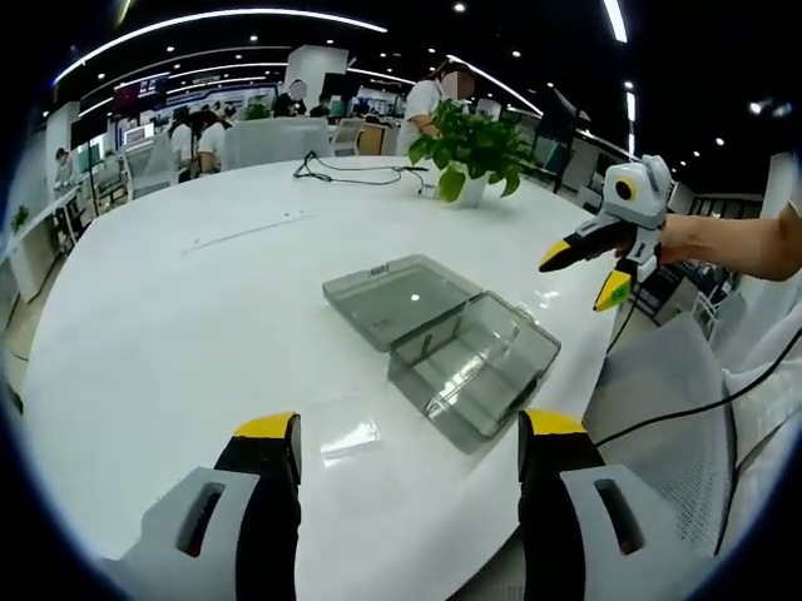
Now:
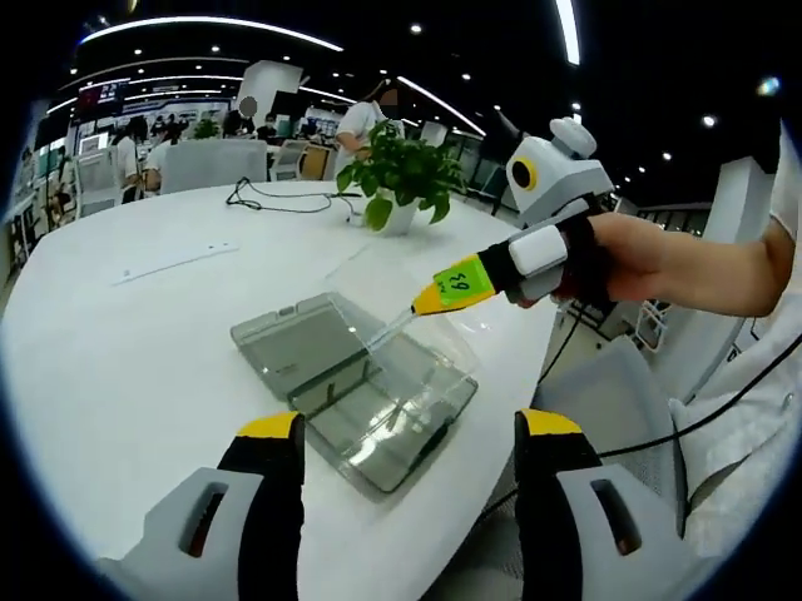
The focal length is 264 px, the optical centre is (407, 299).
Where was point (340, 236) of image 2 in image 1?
[413, 206]
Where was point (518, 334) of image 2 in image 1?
[587, 307]
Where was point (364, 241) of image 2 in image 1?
[438, 211]
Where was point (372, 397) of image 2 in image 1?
[462, 353]
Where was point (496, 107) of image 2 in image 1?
[550, 84]
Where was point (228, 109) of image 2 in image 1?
[276, 93]
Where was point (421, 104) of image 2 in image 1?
[474, 82]
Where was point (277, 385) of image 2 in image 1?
[376, 337]
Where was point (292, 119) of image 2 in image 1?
[344, 99]
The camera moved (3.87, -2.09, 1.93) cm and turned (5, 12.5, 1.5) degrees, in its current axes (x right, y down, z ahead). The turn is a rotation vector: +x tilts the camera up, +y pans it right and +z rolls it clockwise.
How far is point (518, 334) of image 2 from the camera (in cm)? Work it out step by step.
In image 1: (587, 307)
Lens distortion: too large to triangulate
Depth by eye ~ 46.2 cm
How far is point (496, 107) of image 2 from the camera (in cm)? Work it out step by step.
In image 1: (550, 84)
Lens distortion: too large to triangulate
Depth by eye ~ 386.7 cm
